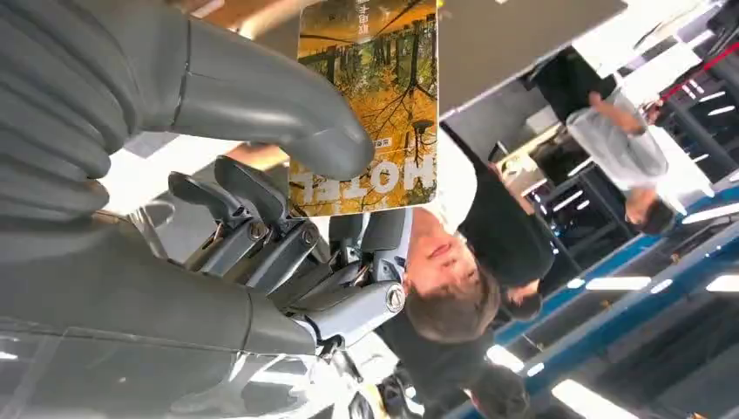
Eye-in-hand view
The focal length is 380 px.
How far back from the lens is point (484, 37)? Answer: Approx. 406 millimetres.
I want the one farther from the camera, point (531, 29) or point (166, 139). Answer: Point (166, 139).
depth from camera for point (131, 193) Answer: Approx. 586 millimetres.
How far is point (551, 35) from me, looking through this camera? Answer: Approx. 388 millimetres.
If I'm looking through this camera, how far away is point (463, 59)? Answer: Approx. 396 millimetres.
